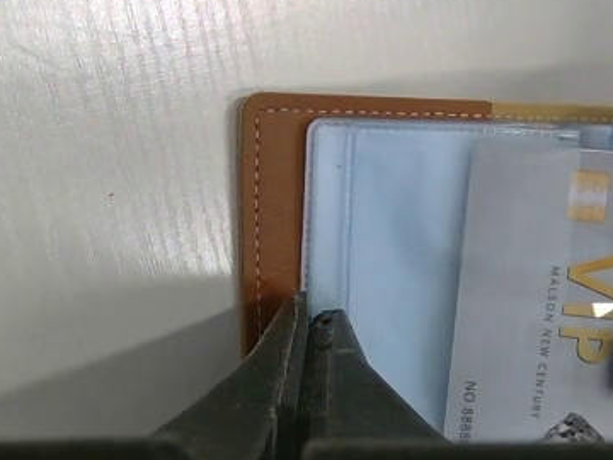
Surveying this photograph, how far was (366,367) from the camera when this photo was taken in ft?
0.342

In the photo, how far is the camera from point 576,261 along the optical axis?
0.471 feet

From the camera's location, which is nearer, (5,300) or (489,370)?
(5,300)

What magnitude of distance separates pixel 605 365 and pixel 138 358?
103 millimetres

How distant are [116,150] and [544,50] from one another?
5.03 inches

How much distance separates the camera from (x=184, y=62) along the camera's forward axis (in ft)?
0.445

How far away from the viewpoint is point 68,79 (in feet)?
0.409

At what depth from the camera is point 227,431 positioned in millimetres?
81

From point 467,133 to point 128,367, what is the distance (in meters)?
0.088

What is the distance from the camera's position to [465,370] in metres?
0.153

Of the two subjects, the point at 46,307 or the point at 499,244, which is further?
the point at 499,244

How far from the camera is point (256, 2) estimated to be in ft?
0.468

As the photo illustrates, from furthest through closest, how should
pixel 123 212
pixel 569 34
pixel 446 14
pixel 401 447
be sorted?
pixel 569 34 → pixel 446 14 → pixel 123 212 → pixel 401 447

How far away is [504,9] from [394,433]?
0.141m

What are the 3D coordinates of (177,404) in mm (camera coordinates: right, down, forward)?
(-27, 37, 142)

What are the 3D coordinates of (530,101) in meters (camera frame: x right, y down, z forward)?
(0.065, -0.037, 0.190)

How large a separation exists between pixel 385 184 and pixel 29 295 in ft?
0.247

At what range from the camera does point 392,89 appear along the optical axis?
164 mm

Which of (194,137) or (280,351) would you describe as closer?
(280,351)

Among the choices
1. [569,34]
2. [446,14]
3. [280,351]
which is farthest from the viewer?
[569,34]

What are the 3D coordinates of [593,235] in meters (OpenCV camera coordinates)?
(0.063, 0.001, 0.142)

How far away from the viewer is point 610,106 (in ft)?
0.684
